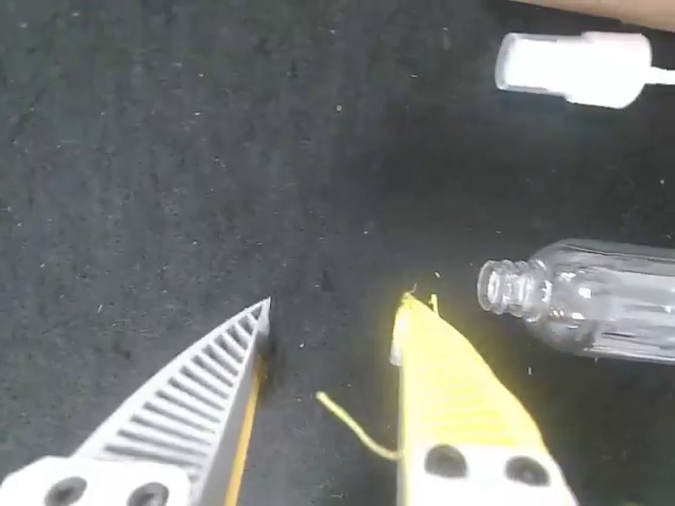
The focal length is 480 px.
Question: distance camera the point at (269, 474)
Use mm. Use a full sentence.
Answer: From the viewpoint of this photo, the point at (269, 474) is 210 millimeters away.

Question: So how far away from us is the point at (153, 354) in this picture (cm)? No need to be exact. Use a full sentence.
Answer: The estimated depth of the point at (153, 354) from the camera is 20 centimeters.

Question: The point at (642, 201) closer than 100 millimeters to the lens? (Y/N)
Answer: N

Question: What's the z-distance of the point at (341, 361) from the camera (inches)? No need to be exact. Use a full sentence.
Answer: The point at (341, 361) lies at roughly 8 inches from the camera.

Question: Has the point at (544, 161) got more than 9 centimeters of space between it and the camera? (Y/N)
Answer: Y

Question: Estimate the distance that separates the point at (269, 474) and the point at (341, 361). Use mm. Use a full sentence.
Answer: From the point at (269, 474) to the point at (341, 361) it is 62 millimeters.

